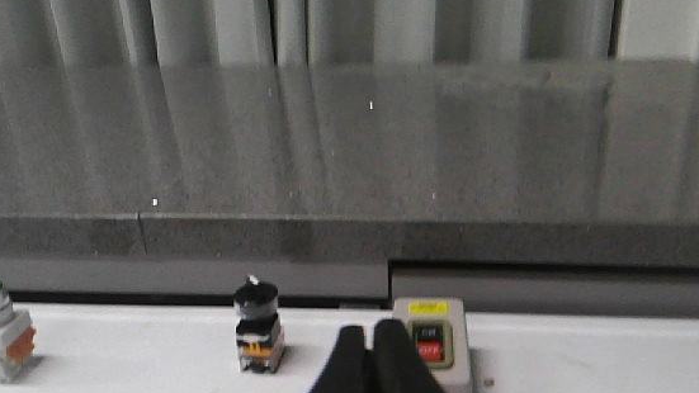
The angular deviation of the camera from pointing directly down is 67 degrees.
